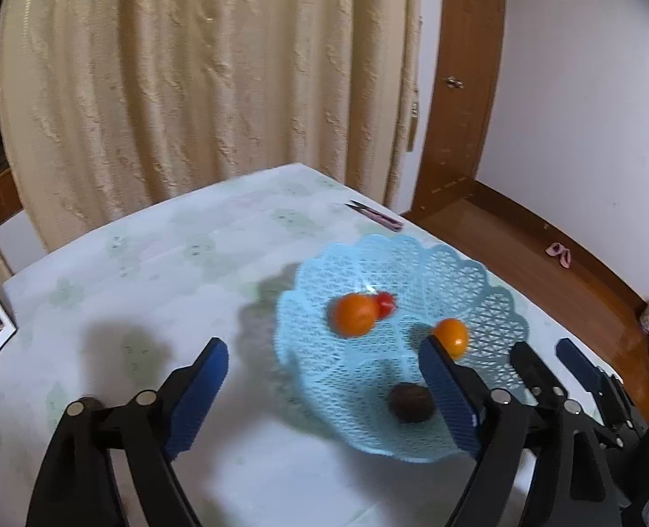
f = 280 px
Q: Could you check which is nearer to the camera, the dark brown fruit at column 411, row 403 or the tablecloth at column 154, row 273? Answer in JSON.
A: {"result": "dark brown fruit"}
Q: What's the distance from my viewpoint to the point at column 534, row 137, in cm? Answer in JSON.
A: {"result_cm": 157}
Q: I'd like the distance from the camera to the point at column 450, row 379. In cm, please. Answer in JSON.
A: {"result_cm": 8}
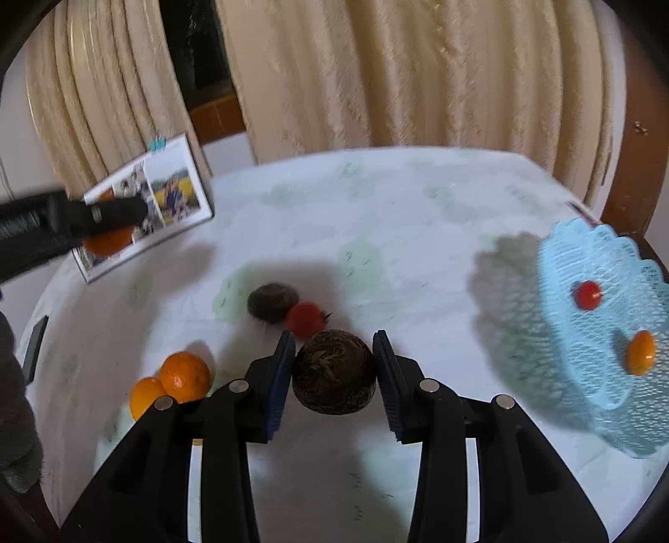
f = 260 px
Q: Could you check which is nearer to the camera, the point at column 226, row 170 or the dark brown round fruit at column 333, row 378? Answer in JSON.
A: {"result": "dark brown round fruit at column 333, row 378"}
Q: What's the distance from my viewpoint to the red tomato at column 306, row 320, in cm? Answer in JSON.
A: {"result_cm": 17}
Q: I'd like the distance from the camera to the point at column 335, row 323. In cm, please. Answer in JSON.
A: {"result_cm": 19}
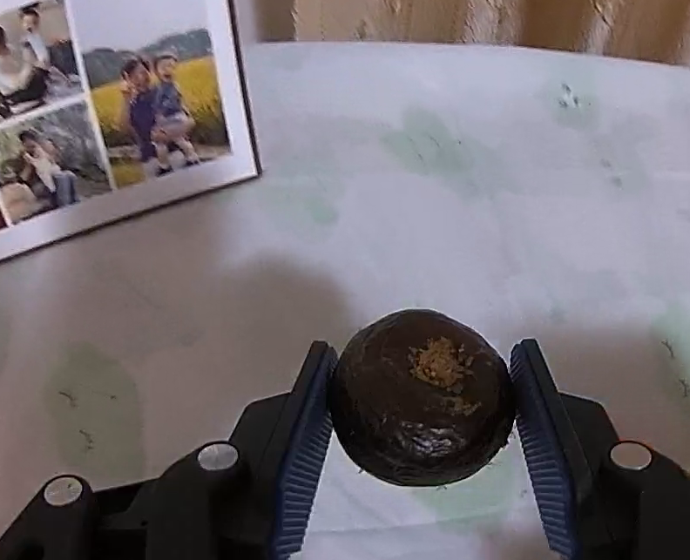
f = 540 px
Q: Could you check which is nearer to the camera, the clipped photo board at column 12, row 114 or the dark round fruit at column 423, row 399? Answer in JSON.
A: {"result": "dark round fruit"}
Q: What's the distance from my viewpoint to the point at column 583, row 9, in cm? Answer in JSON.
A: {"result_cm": 49}
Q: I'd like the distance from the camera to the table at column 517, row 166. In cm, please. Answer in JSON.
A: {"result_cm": 30}
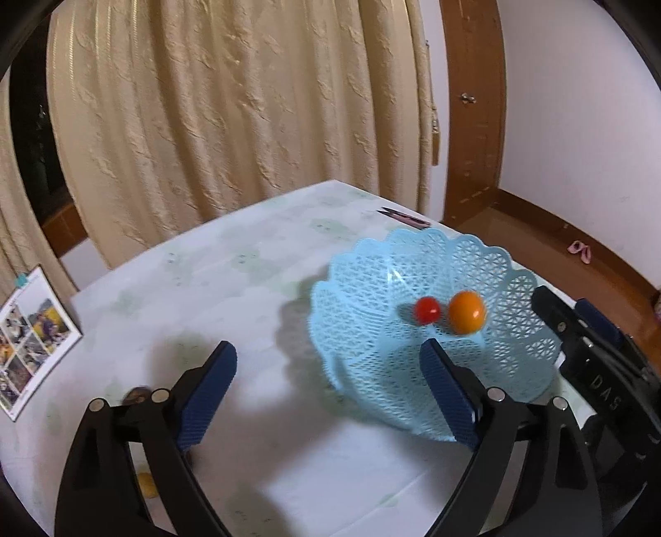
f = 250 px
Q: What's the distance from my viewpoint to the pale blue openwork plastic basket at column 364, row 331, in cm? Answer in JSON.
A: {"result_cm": 22}
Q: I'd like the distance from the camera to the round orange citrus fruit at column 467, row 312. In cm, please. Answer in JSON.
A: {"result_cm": 20}
